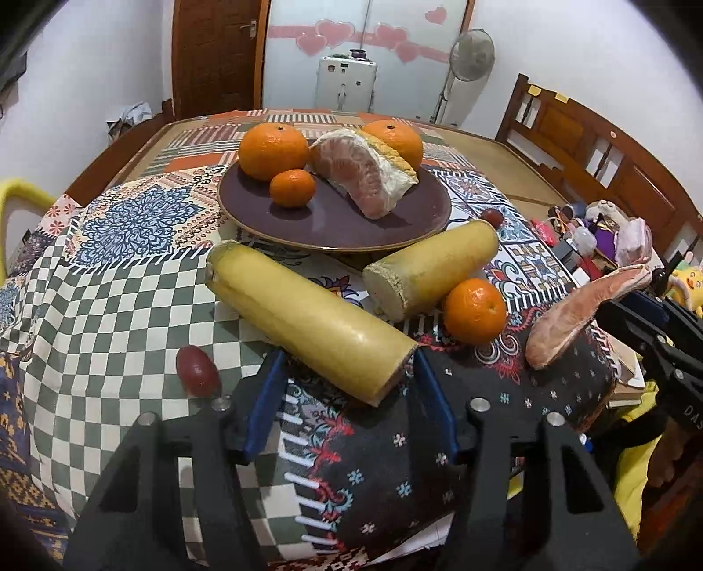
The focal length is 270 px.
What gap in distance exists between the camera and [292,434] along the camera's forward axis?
0.103 m

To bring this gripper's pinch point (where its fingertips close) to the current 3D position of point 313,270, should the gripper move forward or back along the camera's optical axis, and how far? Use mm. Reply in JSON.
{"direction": "forward", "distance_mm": 40}

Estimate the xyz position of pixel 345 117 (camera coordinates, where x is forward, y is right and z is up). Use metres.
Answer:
(1.039, -0.030, 0.738)

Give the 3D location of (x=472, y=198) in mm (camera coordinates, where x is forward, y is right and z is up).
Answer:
(282, 140, 99)

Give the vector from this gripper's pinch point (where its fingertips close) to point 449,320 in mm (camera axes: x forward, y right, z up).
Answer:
(3, 51, 15)

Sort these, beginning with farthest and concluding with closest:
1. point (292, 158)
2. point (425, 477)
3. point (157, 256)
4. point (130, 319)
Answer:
point (292, 158) → point (157, 256) → point (130, 319) → point (425, 477)

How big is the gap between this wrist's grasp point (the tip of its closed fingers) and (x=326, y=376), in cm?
2.6

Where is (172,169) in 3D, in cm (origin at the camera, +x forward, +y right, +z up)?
(59.9, -51.7, 32.7)

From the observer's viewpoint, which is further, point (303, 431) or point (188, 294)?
point (188, 294)

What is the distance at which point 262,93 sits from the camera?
154.9cm

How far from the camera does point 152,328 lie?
0.407 ft

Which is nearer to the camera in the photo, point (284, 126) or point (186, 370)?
point (186, 370)

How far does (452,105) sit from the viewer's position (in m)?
1.658

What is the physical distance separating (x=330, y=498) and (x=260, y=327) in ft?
0.271

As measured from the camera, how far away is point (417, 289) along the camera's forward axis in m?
0.129

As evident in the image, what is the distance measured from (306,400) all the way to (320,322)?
0.040m

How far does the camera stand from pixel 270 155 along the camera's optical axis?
19.0 centimetres

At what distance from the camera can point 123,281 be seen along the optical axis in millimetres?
140

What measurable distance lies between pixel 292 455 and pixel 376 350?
5.9 centimetres

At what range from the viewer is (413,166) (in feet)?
0.745

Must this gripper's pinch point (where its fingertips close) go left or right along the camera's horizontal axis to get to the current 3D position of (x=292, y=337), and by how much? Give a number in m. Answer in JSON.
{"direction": "left", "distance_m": 0.024}

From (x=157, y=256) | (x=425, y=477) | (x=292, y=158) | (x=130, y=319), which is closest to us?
(x=425, y=477)

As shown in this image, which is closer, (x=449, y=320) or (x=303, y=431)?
(x=303, y=431)

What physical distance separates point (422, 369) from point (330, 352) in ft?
0.121

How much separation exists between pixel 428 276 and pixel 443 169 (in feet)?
0.838

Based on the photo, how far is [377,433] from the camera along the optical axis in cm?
10.7

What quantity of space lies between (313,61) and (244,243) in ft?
6.633
